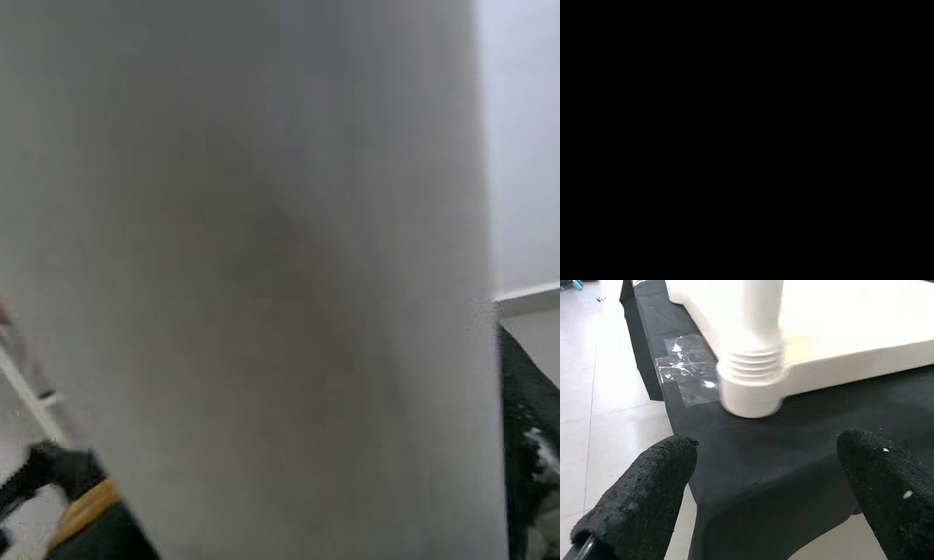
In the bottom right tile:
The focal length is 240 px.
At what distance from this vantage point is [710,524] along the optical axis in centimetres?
14.5

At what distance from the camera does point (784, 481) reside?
0.507 ft

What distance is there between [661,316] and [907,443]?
0.35m

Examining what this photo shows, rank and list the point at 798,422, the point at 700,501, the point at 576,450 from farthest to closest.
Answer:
the point at 576,450 → the point at 798,422 → the point at 700,501

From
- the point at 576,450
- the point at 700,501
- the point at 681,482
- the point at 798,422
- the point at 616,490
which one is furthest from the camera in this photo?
the point at 576,450

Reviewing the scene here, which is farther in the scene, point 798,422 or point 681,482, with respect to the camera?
point 798,422

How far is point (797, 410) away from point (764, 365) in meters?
0.05

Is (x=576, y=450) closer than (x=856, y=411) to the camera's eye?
No

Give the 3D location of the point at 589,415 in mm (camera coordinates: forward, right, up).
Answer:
(1201, -815, 27)

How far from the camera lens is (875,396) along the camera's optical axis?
21.7 cm

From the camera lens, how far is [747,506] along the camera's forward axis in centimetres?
15.2

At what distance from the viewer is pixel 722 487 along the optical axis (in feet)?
0.48

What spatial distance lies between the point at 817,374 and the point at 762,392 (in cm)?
6.3

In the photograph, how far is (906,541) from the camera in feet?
0.20

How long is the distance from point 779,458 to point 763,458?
0.42 inches

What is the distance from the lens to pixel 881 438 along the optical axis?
0.279ft

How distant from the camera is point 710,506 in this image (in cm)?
13.9

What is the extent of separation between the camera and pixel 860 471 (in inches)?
3.29

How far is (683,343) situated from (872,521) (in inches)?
10.56

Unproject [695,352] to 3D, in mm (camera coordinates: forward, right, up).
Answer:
(265, -60, 75)

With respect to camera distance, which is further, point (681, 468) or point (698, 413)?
point (698, 413)

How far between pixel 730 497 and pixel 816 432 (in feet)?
0.27

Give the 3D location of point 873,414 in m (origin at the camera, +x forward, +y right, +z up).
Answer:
(0.199, 0.105, 0.005)
